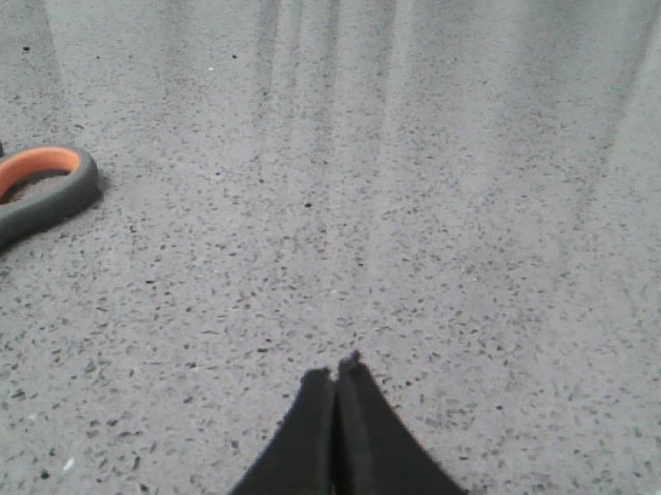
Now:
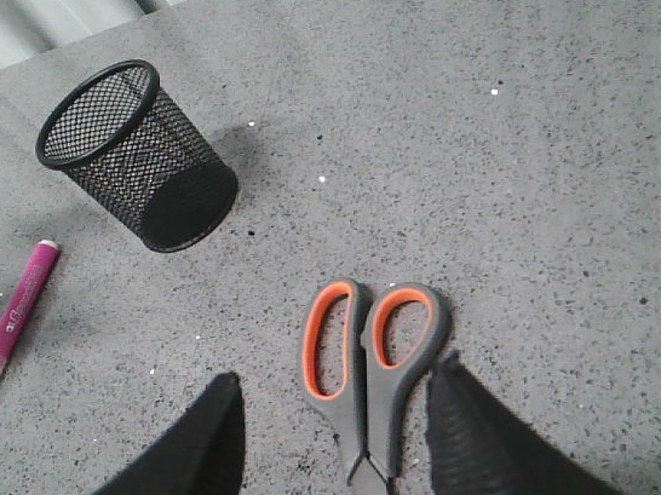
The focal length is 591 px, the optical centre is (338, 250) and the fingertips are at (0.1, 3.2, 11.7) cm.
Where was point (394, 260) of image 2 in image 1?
[58, 143]
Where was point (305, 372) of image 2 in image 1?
out of view
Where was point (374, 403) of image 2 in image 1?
out of view
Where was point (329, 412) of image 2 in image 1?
out of view
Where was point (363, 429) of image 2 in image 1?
out of view
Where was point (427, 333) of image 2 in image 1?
[57, 186]
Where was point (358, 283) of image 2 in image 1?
out of view
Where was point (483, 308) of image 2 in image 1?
[143, 190]
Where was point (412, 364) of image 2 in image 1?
[23, 207]
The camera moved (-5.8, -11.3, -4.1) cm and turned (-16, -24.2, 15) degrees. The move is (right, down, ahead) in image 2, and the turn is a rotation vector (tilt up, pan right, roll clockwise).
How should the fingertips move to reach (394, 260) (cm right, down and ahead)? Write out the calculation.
In image 1: (58, 143)
Lens distortion: small
With the camera's turn undone = (58, 143) rotated by (16, 24.2, -15) degrees = (277, 26)
Disparity in y = 26 - 260 = -234 px
Pixels from centre = 26 - 250 = -224 px
Depth = (focal length · move down - pixels from centre · move ahead) / disparity = (591 · (-11.3) - (-224) · (-4.1)) / (-234) = (-6678.3 - 918.4) / (-234) = -7596.7 / (-234) = 32.5 cm
Right of the camera = (x - centre x) · depth / focal length = (394 - 338) · 32.5 / 591 = 3.1 cm
Down from the camera = (y - centre y) · depth / focal length = (260 - 250) · 32.5 / 591 = 0.5 cm
Offset = (right, down, depth) - fingertips = (3.1, 0.5, 32.5) - (0.1, 3.2, 11.7) = (3.0, -2.7, 20.8) cm
If I closed now, would that point be between the fingertips? no
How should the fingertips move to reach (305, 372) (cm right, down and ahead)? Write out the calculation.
In image 1: out of view, so can't triangulate
Depth by eye ≈ 29.4 cm
Right of the camera = (x - centre x) · depth / focal length = (305 - 338) · 29.4 / 591 = -1.6 cm
Down from the camera = (y - centre y) · depth / focal length = (372 - 250) · 29.4 / 591 = 6.1 cm
Offset = (right, down, depth) - fingertips = (-1.6, 6.1, 29.4) - (0.1, 3.2, 11.7) = (-1.7, 2.9, 17.7) cm
If I closed now, would that point be between the fingertips? no
